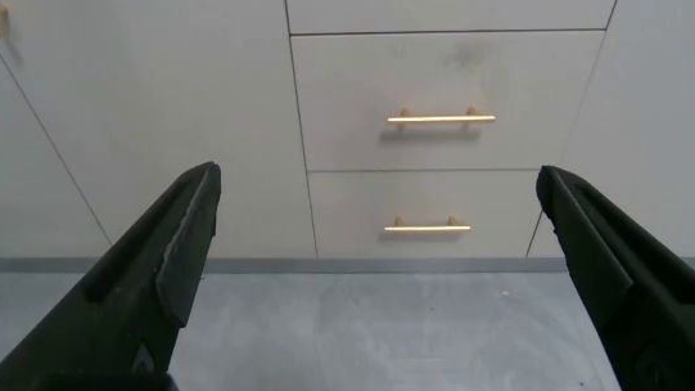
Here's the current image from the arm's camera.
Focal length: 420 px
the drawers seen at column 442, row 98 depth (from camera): 25 inches.
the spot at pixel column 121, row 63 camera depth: 23 inches.
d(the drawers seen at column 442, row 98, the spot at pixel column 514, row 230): 14 inches.
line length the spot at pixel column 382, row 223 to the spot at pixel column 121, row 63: 20 inches.
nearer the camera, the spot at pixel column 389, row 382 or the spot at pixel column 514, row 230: The spot at pixel column 389, row 382.
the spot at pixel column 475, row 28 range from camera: 22 inches.
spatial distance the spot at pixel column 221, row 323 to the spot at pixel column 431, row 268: 17 inches.
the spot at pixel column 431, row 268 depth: 35 inches.
